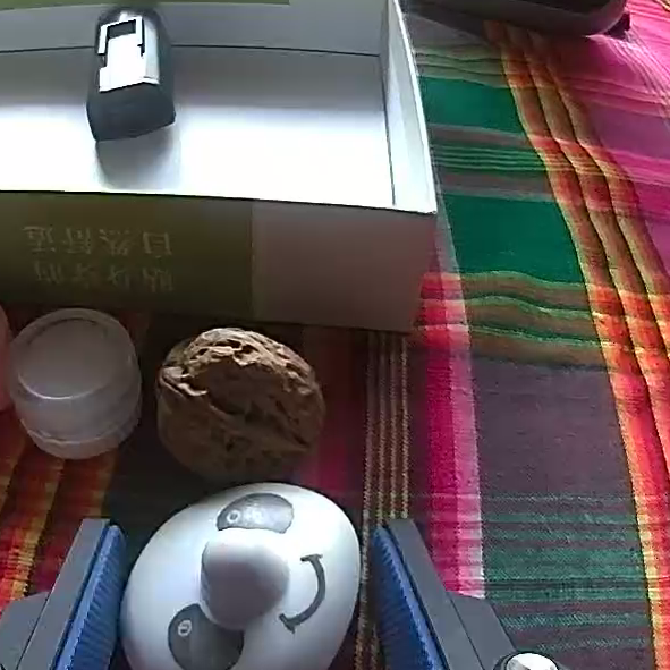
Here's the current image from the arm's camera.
Prompt: How far from the camera would you say the white cap @ <73, 363> is? Roughly is fine.
Response: about 136 millimetres

Prompt: How wide is the white cap @ <73, 363> from the gripper's point of view? Roughly is fine.
Response: about 27 millimetres

